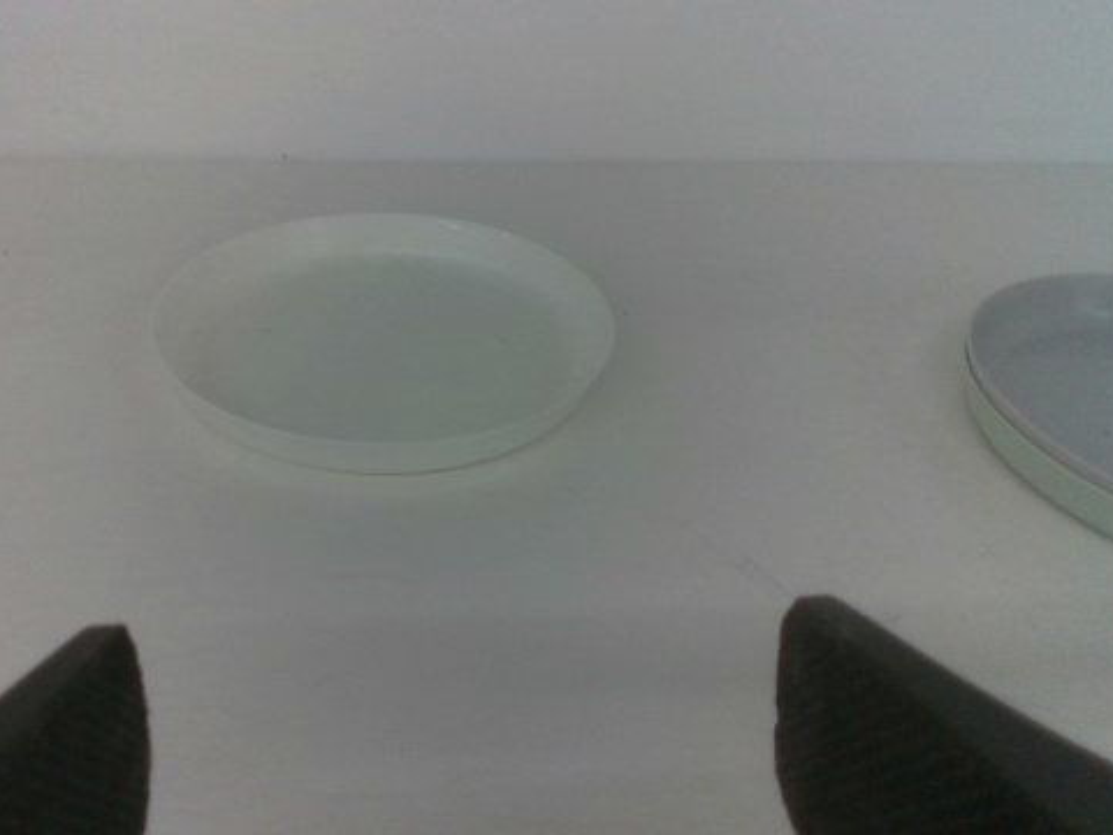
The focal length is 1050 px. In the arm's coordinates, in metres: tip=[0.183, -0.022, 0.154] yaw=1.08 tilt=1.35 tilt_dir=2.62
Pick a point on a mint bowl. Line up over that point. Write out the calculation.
Mint bowl: at (1060, 472)
Spot straight below the gripper: below the image
Error right in the image ~ 0.219 m
Error up in the image ~ 0.205 m
Image right, in the arm's axes = (cos(yaw), sin(yaw)) = (cos(1.08), sin(1.08)) = (0.471, 0.882)
Image up, in the arm's axes = (-sin(yaw), cos(yaw)) = (-0.882, 0.471)
Move = error right * image right + error up * image up = 0.219 * (0.471, 0.882) + 0.205 * (-0.882, 0.471) = (-0.078, 0.290) m
New position = tip + move = (0.183, -0.022) + (-0.078, 0.290) = (0.105, 0.268) m
Length of the move = sqrt((-0.078)**2 + 0.290**2) = 0.300 m
Lined up already (within 0.02 m)? 0.300 >= 0.02, so no
